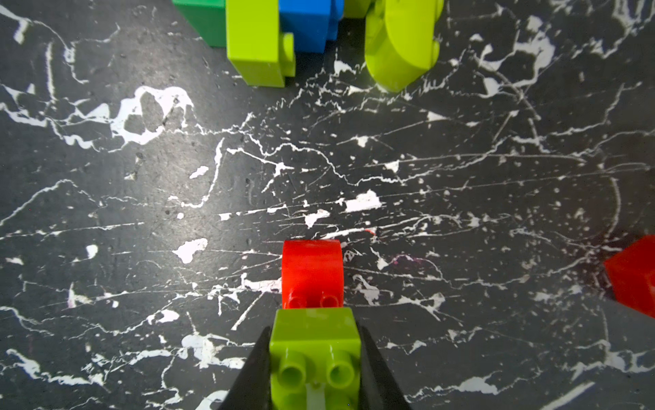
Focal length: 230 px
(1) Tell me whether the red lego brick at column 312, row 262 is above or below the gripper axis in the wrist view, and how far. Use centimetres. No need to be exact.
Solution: 2 cm up.
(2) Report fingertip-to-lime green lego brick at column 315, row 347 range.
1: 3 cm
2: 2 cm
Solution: 2
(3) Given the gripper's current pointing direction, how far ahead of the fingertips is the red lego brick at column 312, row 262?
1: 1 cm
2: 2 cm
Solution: 2
